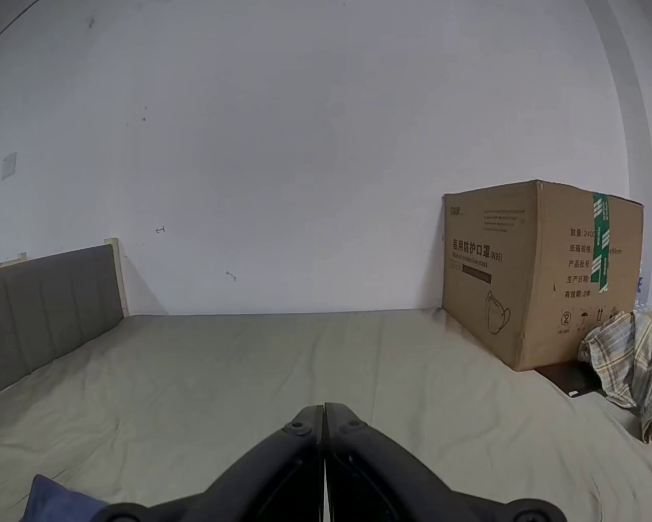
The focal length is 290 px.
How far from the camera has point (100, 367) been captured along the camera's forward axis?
66.3 cm

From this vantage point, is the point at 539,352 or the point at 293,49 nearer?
the point at 539,352

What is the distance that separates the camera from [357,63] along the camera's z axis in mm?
1066

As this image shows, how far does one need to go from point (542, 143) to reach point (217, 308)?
175.4 centimetres

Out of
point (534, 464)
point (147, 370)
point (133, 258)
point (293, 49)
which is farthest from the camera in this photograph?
point (133, 258)

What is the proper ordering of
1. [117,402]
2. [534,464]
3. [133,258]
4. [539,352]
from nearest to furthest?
[534,464] < [117,402] < [539,352] < [133,258]

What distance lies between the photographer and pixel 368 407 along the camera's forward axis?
0.541 m

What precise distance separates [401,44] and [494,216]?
0.898 metres

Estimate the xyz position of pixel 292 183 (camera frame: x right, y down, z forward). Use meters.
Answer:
(-0.139, -0.317, 1.152)

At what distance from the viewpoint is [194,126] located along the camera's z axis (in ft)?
3.638

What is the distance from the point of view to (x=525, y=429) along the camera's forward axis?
403 mm

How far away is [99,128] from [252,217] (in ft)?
3.270

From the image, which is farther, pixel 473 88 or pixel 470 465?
pixel 473 88

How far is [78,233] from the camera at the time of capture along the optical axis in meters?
1.150

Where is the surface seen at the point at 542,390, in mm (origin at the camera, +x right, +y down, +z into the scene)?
(516, 298, 509)

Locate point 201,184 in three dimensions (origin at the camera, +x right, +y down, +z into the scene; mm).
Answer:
(-533, -336, 1146)

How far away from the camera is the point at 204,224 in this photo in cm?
117.1

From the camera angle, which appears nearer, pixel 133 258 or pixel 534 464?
pixel 534 464

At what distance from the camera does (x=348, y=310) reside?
1.231 metres

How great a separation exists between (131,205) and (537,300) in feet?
5.201

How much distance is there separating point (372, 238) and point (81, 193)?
148.4 cm

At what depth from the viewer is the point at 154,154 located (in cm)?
111.9

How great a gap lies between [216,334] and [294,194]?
0.625 metres
